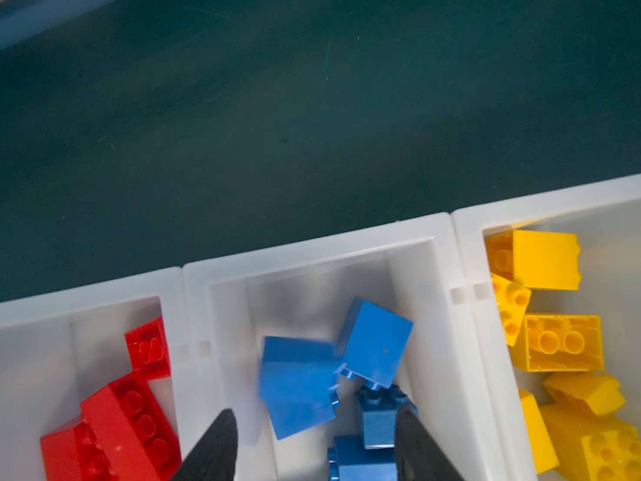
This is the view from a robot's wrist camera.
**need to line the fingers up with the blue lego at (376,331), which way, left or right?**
right

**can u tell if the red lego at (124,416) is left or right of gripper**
left

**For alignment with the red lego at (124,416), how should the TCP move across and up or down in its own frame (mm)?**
left: 109 mm and down: 73 mm

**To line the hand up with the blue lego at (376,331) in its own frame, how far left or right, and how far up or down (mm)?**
right: 34 mm and down: 33 mm

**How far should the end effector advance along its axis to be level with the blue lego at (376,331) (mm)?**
approx. 63 mm

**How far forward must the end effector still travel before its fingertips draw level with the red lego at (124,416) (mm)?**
approx. 43 mm

